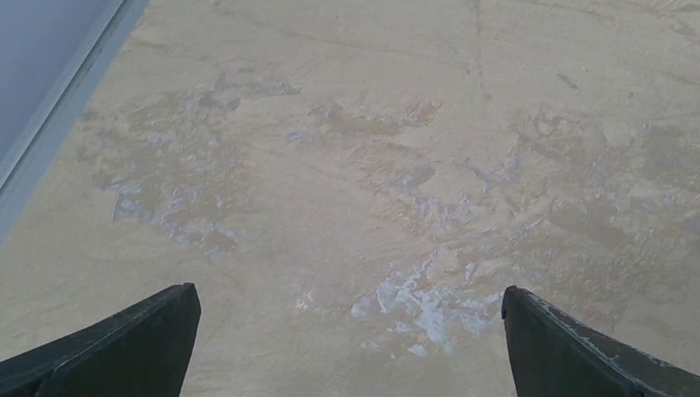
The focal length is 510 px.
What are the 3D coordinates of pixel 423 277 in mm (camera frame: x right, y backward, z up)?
(35, -240, -37)

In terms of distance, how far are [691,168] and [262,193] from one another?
227 mm

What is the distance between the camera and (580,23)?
0.324 metres

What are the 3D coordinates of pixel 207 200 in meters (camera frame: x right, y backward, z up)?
(-0.074, -0.270, -0.001)

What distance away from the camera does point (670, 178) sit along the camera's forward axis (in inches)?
10.20

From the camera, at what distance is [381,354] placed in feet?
0.730

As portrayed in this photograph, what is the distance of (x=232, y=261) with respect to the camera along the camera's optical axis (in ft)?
0.823

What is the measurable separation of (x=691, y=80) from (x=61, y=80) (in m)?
0.399

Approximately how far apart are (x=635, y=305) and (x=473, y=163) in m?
0.104

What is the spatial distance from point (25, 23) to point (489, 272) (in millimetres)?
332

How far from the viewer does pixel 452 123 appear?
287mm

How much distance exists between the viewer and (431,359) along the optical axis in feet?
0.721

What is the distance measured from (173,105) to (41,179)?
8.5cm

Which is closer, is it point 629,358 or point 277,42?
point 629,358

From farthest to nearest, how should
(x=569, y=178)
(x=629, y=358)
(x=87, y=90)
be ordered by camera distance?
(x=87, y=90) → (x=569, y=178) → (x=629, y=358)

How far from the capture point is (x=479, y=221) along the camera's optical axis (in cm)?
25.4

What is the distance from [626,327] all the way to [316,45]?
236mm

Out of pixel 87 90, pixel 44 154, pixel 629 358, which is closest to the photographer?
pixel 629 358

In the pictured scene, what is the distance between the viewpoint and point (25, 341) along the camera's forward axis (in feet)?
0.776

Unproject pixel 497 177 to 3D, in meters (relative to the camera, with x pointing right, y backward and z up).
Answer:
(0.078, -0.267, 0.011)

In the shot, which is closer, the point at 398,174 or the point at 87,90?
the point at 398,174

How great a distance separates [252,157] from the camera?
0.283m

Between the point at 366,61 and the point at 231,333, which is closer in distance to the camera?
the point at 231,333
